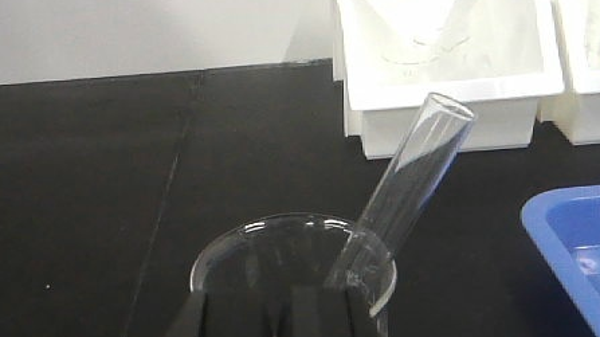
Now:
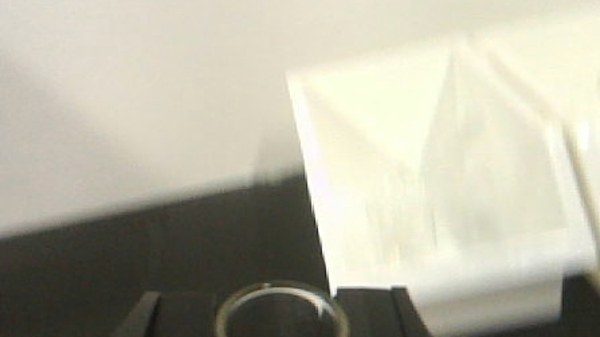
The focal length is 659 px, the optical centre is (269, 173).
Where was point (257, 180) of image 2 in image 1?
[287, 60]
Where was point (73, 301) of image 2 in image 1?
[125, 122]
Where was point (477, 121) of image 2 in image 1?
[484, 6]
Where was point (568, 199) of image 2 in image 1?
[546, 46]
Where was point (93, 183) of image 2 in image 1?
[146, 44]
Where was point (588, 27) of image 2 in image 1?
out of view
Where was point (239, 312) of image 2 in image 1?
on the gripper
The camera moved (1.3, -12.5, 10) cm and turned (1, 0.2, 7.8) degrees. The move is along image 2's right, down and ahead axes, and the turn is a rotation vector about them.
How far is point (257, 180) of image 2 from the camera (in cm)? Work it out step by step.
Match in image 1: (287, 60)
Lens distortion: small
Without the rotation = (287, 60) rotated by (-1, -0.2, -7.8) degrees = (270, 71)
Shift in y = 71 - 180 = -109 px
Pixels from centre = 71 - 173 = -102 px
Depth = (focal length * move down - pixels from centre * move ahead) / shift = (659 * (-12.5) - (-102) * 10) / (-109) = (-8237.5 - (-1020)) / (-109) = -7217.5 / (-109) = 66.2 cm
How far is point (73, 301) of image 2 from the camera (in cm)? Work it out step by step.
Match in image 1: (125, 122)
Lens distortion: small
Without the rotation = (125, 122) rotated by (-1, -0.2, -7.8) degrees = (118, 154)
Shift in y = 154 - 301 = -147 px
Pixels from centre = 154 - 173 = -19 px
Depth = (focal length * move down - pixels from centre * move ahead) / shift = (659 * (-12.5) - (-19) * 10) / (-147) = (-8237.5 - (-190)) / (-147) = -8047.5 / (-147) = 54.7 cm
